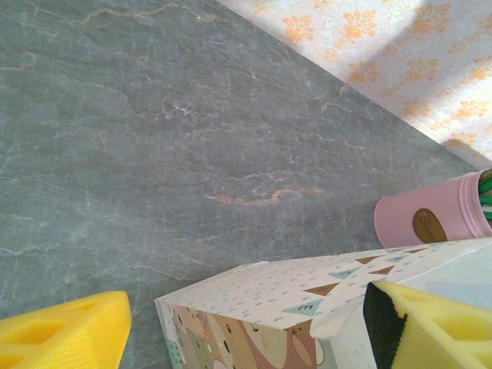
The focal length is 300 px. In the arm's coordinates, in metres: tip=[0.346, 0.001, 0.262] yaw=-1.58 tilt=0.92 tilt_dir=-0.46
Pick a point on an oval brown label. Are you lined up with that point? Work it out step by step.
Oval brown label: at (427, 228)
Going straight down, the gripper lands at: (125, 295)
Gap right in the picture: about 0.372 m
Gap up in the picture: about 0.083 m
Picture right, in the arm's axes = (cos(yaw), sin(yaw)) = (cos(-1.58), sin(-1.58)) = (-0.009, -1.000)
Picture up, in the arm's axes = (-sin(yaw), cos(yaw)) = (1.000, -0.009)
Move = gap right * picture right + gap up * picture up = 0.372 * (-0.009, -1.000) + 0.083 * (1.000, -0.009) = (0.080, -0.373) m
Target = tip + move = (0.346, 0.001) + (0.080, -0.373) = (0.426, -0.372) m
Distance to move = sqrt(0.080^2 + (-0.373)^2) = 0.381 m
Lined up (within 0.02 m)? 0.381 >= 0.02, so no
